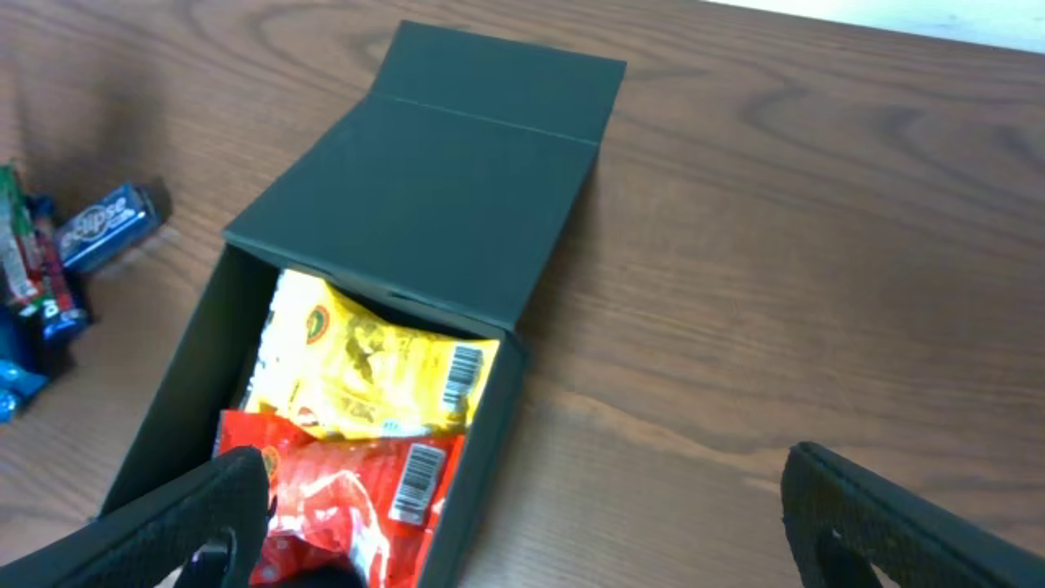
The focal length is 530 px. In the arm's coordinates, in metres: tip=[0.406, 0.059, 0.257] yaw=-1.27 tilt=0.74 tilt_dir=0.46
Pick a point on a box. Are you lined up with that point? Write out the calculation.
Box: pixel (415, 211)
Spot straight below the gripper: (576, 462)
Error right in the picture ≈ -0.100 m
Error up in the picture ≈ 0.158 m
Picture right, in the arm's axes = (cos(yaw), sin(yaw)) = (cos(-1.27), sin(-1.27)) = (0.296, -0.955)
Picture up, in the arm's axes = (-sin(yaw), cos(yaw)) = (0.955, 0.296)
Move = error right × picture right + error up × picture up = -0.100 × (0.296, -0.955) + 0.158 × (0.955, 0.296) = (0.121, 0.142) m
Target = tip + move = (0.406, 0.059) + (0.121, 0.142) = (0.527, 0.201) m
Distance to move = √(0.121² + 0.142²) = 0.187 m
Lined up (within 0.02 m)? 0.187 ≥ 0.02, so no
